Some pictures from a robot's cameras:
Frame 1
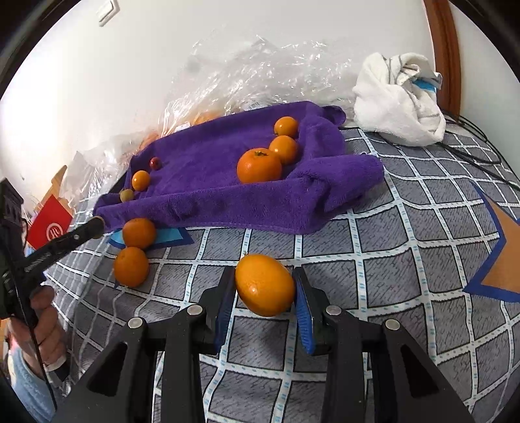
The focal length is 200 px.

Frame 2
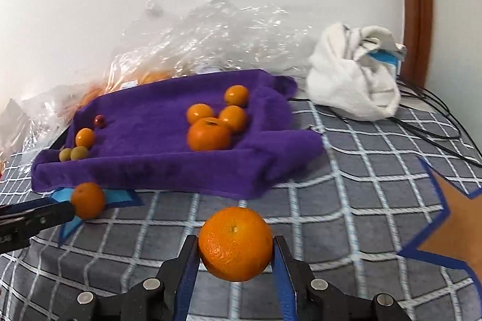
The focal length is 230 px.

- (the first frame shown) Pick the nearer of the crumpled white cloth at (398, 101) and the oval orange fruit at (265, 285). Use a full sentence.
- Measured from the camera, the closer of the crumpled white cloth at (398, 101) and the oval orange fruit at (265, 285) is the oval orange fruit.
